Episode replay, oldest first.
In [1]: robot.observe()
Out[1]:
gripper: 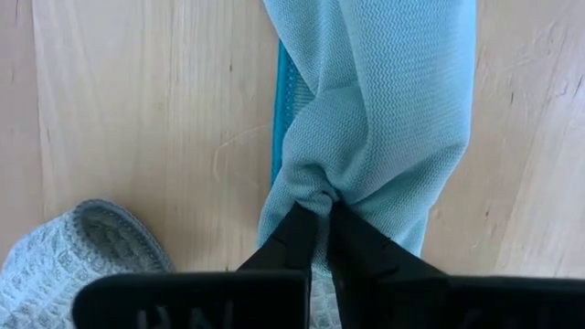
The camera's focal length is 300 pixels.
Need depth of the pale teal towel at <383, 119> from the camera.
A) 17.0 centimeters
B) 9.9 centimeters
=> B)
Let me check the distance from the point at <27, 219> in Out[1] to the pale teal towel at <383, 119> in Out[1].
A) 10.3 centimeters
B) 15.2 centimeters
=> B)
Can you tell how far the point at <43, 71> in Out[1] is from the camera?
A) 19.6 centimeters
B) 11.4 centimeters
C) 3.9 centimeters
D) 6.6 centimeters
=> B)
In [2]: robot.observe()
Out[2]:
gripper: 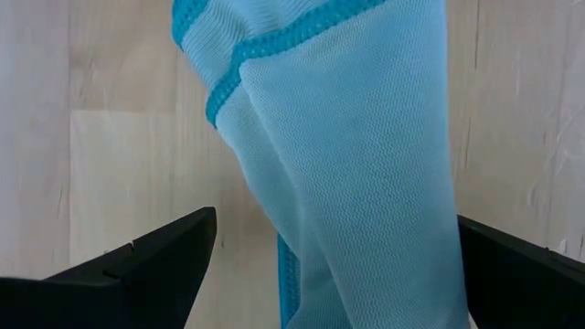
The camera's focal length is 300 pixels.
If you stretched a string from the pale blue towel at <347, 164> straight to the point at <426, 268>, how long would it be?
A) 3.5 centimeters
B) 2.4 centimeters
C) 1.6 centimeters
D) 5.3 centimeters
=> A)
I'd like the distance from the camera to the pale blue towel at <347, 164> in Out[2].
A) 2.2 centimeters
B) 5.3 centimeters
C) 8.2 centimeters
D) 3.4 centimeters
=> C)
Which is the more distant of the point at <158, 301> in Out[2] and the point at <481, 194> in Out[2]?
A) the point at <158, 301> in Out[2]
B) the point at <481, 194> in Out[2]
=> B)
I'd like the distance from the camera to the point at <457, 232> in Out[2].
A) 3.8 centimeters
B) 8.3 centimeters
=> B)
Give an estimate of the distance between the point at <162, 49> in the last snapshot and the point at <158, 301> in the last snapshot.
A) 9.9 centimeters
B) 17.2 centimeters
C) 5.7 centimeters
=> A)
